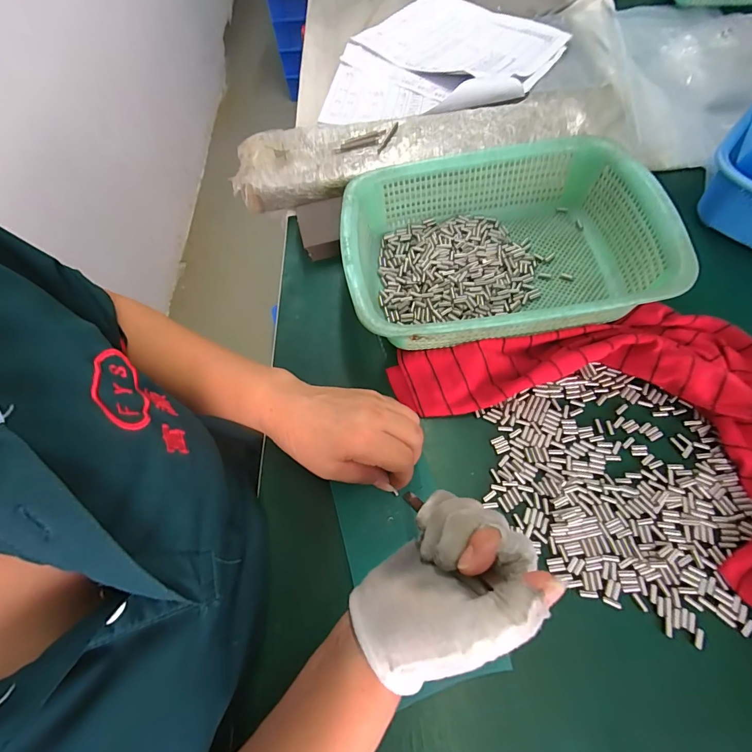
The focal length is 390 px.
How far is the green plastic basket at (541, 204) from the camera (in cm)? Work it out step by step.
Edge pixels: (344, 271), (681, 217)
Physical span ≈ 35.0 cm
Span in pixels = √((681 - 344)² + (271 - 217)²) = 341 px
Distance = focal length × physical span / span in pixels = 390 × 35.0 / 341 = 40.0 cm
